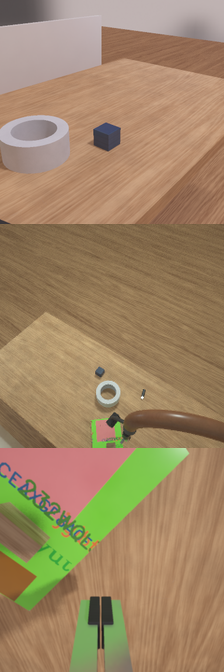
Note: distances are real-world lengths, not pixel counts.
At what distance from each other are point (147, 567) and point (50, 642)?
159 mm

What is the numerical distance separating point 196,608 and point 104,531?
0.140 metres

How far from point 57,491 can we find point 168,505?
0.087 meters

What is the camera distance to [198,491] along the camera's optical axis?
0.417 feet

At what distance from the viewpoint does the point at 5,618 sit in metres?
0.175

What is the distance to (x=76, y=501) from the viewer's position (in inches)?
4.33

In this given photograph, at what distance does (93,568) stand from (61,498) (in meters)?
0.071

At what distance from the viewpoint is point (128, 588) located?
0.543ft

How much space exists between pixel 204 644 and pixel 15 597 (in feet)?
0.777

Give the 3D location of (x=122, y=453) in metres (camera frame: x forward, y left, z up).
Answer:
(0.100, -0.006, 0.068)

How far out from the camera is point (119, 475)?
105mm

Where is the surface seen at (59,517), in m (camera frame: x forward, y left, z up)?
(0.114, 0.039, 0.032)

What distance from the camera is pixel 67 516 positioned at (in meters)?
0.114

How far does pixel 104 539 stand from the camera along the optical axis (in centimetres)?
13.9

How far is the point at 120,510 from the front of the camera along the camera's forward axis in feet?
0.379

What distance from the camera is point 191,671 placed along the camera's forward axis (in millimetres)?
240

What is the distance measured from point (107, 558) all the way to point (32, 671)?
22.0cm

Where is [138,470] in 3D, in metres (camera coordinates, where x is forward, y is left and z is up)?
(0.105, -0.017, 0.060)

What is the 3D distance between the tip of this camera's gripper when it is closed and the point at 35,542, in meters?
0.061

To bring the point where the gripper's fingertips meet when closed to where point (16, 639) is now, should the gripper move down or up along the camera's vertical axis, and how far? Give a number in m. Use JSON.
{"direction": "down", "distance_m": 0.073}

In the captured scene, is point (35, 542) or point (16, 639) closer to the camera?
point (35, 542)
